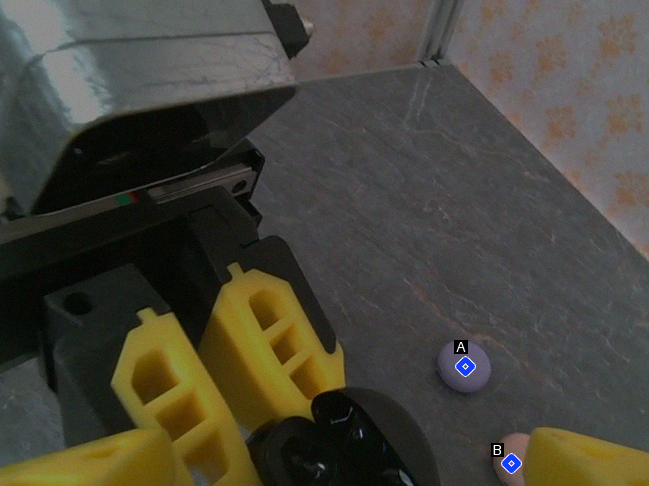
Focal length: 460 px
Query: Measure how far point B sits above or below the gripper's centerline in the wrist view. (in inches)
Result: down by 8.9 inches
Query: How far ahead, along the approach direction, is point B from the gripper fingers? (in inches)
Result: 7.8 inches
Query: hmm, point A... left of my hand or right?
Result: right
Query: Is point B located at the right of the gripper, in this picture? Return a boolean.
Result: true
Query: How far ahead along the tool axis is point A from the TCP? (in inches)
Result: 10.6 inches
